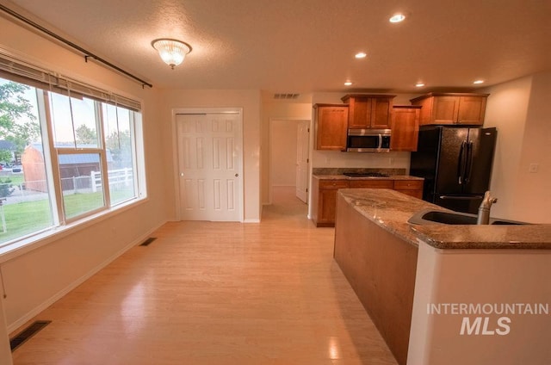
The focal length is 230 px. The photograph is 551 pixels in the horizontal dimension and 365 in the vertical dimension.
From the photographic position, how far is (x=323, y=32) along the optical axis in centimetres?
208

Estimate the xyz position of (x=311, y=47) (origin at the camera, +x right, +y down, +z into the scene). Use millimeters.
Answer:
(377, -1420, 2404)

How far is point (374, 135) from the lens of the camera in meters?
4.15

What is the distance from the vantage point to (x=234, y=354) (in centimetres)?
159

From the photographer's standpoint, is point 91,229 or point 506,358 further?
point 91,229

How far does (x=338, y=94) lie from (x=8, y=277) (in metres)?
4.83

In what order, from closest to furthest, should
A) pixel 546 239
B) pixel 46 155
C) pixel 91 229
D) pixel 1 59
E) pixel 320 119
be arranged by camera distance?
pixel 546 239 → pixel 1 59 → pixel 46 155 → pixel 91 229 → pixel 320 119

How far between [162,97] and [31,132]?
242 centimetres

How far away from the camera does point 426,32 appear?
207 cm

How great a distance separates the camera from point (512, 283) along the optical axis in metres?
1.04

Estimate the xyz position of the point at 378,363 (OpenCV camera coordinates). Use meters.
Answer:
(0.69, 1.21, 1.52)

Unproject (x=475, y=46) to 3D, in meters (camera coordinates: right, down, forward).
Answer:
(2.06, -1.41, 2.35)

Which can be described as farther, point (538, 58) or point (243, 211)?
point (243, 211)

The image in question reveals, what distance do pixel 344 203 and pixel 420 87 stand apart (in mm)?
2849

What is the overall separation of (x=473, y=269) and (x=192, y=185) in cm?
424

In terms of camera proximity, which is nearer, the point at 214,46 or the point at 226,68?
the point at 214,46

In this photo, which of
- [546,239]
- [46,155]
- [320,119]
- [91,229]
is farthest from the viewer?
[320,119]

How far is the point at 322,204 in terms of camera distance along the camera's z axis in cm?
411

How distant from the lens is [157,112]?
413 centimetres

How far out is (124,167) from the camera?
11.2ft

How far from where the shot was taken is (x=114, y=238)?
297 centimetres

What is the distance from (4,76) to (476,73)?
5.14m

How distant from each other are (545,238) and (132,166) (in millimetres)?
4358
